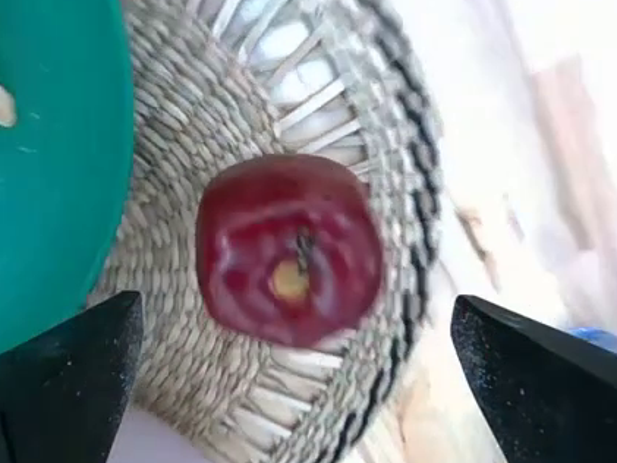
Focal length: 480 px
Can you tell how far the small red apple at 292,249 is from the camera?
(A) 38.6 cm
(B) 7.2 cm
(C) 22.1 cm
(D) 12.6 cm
D

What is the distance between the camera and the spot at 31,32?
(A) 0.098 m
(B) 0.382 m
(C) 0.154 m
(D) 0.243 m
C

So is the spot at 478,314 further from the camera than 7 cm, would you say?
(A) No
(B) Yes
B

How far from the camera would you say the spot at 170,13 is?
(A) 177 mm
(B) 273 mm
A

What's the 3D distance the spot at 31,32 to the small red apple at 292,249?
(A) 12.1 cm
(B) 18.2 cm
A

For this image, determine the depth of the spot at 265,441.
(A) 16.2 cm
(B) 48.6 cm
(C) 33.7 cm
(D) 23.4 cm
D

